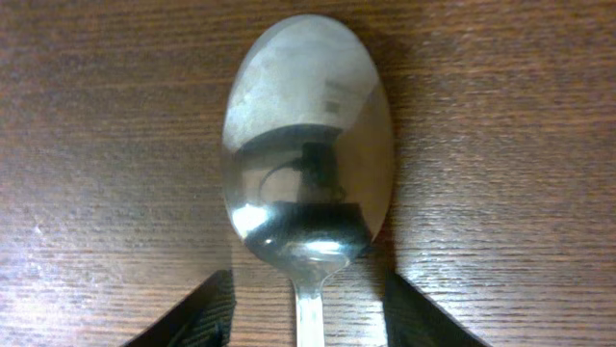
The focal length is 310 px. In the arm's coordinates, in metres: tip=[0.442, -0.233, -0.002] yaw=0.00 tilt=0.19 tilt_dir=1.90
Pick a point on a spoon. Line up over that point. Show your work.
Spoon: pixel (309, 138)
Going straight down, the gripper lands at: (305, 281)
Offset right in the image ≈ 0.002 m
Offset up in the image ≈ 0.047 m
Image right, in the arm's axes = (cos(yaw), sin(yaw)) = (cos(0.00), sin(0.00)) = (1.000, 0.000)
Image up, in the arm's axes = (-sin(yaw), cos(yaw)) = (0.000, 1.000)
Move = offset right · image right + offset up · image up = 0.002 · (1.000, 0.000) + 0.047 · (0.000, 1.000) = (0.002, 0.047) m
New position = tip + move = (0.442, -0.233) + (0.002, 0.047) = (0.444, -0.186) m
Distance to move = √(0.002² + 0.047²) = 0.047 m
Already lined up (within 0.02 m)? 0.047 ≥ 0.02, so no
